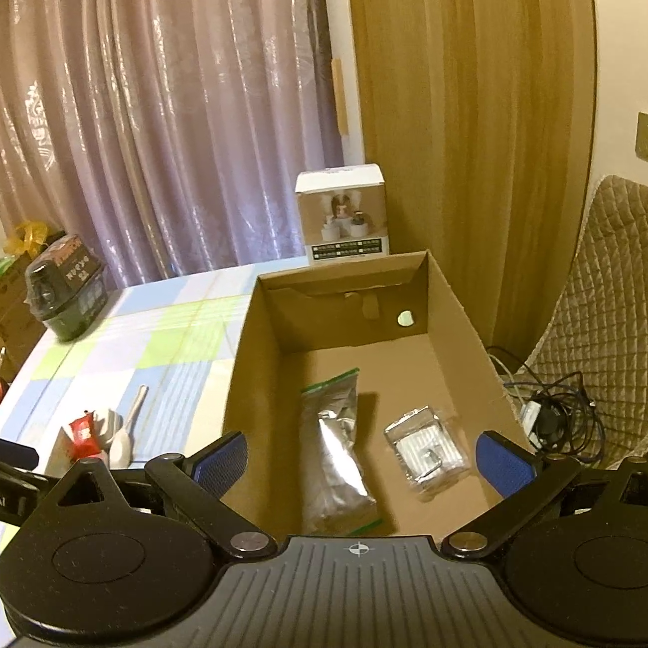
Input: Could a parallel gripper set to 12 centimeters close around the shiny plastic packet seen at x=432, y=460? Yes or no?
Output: yes
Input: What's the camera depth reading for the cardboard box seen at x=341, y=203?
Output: about 52.1 centimeters
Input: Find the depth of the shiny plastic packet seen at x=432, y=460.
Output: about 34.7 centimeters
